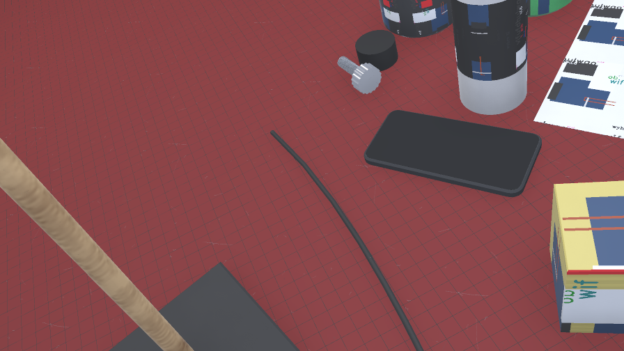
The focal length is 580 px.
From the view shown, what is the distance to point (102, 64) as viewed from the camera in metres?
0.768

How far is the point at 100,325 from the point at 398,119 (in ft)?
1.038

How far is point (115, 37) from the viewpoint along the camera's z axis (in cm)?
80.9

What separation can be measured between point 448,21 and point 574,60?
0.136 meters

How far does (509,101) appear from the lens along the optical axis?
51.1 cm

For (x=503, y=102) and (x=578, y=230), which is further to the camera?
(x=503, y=102)

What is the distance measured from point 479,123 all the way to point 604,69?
0.407 ft

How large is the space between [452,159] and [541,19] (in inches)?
8.48

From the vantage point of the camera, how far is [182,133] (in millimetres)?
623

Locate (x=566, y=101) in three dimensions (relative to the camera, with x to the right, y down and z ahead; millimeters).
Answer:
(225, -65, 509)

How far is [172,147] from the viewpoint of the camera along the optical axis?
611mm

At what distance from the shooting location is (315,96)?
60.6 cm

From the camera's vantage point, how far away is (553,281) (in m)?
0.401

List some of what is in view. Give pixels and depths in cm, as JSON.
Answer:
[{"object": "cap", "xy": [377, 49], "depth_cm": 59.2}, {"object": "bolt", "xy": [361, 74], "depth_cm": 56.6}, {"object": "phone", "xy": [455, 152], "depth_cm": 49.3}]

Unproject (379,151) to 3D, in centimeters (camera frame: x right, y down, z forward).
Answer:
(6.0, -2.2, 51.7)

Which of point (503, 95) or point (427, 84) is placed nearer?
point (503, 95)

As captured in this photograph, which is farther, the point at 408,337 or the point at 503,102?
the point at 503,102

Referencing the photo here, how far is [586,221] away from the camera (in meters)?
0.341
